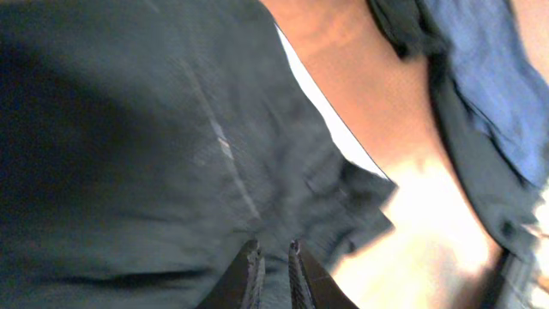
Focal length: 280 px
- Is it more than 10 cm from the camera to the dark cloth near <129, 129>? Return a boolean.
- true
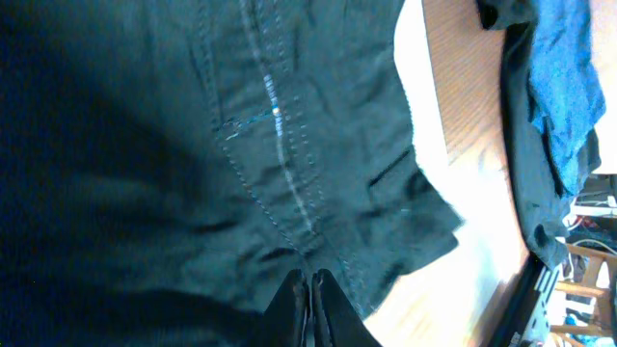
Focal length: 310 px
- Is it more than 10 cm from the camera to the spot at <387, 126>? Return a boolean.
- true
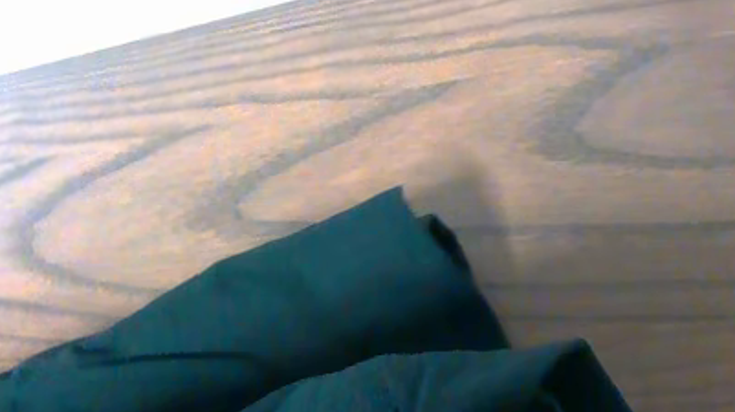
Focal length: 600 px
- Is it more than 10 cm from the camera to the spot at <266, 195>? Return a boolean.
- true
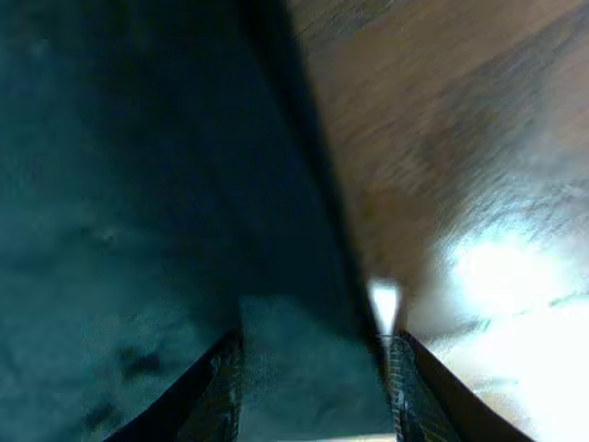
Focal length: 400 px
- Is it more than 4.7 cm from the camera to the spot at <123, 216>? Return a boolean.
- true
